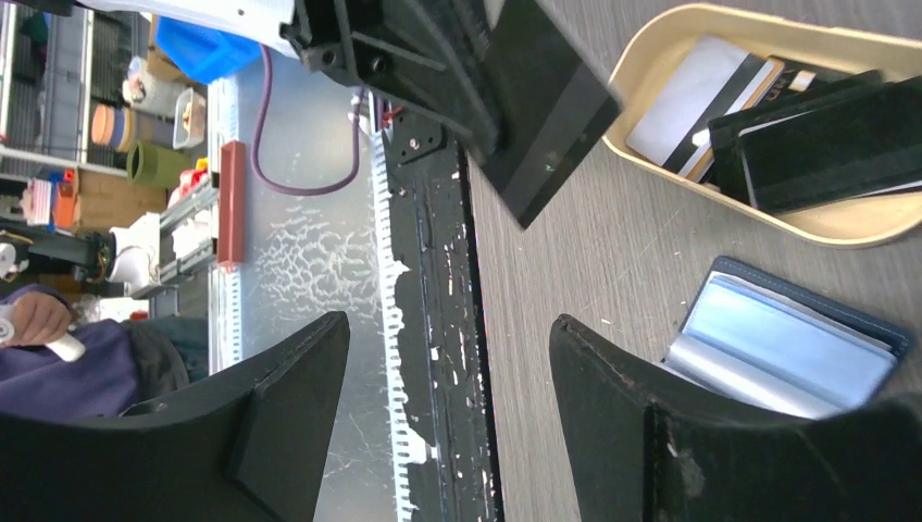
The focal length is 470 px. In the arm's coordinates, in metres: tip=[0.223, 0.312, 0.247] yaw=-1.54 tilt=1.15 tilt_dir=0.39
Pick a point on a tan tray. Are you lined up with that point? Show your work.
Tan tray: at (852, 223)
Where the gripper would land, going straight down: (659, 331)
Error right in the image ≈ 0.113 m
Error up in the image ≈ 0.059 m
Image right, in the arm's axes = (cos(yaw), sin(yaw)) = (cos(-1.54), sin(-1.54)) = (0.031, -1.000)
Image up, in the arm's axes = (-sin(yaw), cos(yaw)) = (1.000, 0.031)
Move = error right × image right + error up × image up = 0.113 × (0.031, -1.000) + 0.059 × (1.000, 0.031) = (0.063, -0.111) m
Goal = tip + move = (0.223, 0.312) + (0.063, -0.111) = (0.286, 0.201) m
Distance to move = √(0.063² + (-0.111)²) = 0.128 m
Lined up (within 0.02 m)? 0.128 ≥ 0.02, so no
